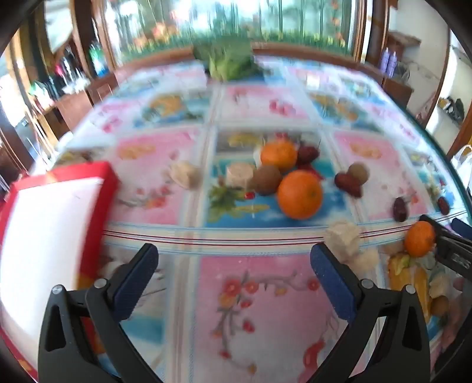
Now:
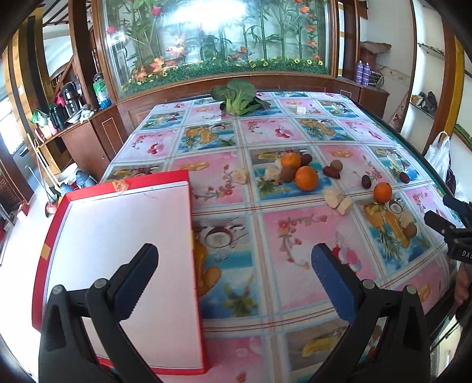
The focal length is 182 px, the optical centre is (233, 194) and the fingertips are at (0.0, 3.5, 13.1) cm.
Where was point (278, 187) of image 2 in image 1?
[246, 204]
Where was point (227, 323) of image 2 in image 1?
out of view
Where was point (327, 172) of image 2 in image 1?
[341, 183]
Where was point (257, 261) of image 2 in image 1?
[169, 343]
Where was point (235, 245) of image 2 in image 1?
[143, 304]
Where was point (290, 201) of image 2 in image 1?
[258, 237]
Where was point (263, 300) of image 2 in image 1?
out of view
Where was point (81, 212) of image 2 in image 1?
[24, 205]
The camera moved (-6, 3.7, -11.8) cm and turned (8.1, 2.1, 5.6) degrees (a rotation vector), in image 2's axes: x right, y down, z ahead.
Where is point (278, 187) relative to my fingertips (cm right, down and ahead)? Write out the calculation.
Match in image 1: (246, 204)
Lens distortion: small
Corrected for the turn = (246, 204) rotated by (-8.1, -2.1, -5.6) degrees = (242, 229)
Shift in y = 229 - 187 = 42 px
Pixels from centre = 229 - 194 = 35 px
Depth = (focal length · move down - pixels from centre · move ahead) / shift = (182 · 3.7 - 35 · (-11.8)) / 42 = (673.4 - (-413)) / 42 = 1086.4 / 42 = 25.9 cm
Right of the camera ≈ 6.6 cm
Down from the camera ≈ -1.0 cm
Offset = (right, down, depth) - fingertips = (6.6, -1.0, 25.9) - (0.0, 3.5, 13.1) = (6.6, -4.5, 12.8) cm
Between the fingers? no
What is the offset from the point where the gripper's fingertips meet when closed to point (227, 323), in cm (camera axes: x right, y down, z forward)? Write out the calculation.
Match in image 1: out of view, so can't triangulate
Estimated depth ≈ 13.6 cm
Right of the camera ≈ -0.6 cm
Down from the camera ≈ 11.8 cm
Offset = (right, down, depth) - fingertips = (-0.6, 11.8, 13.6) - (0.0, 3.5, 13.1) = (-0.6, 8.3, 0.5) cm
Between the fingers? no
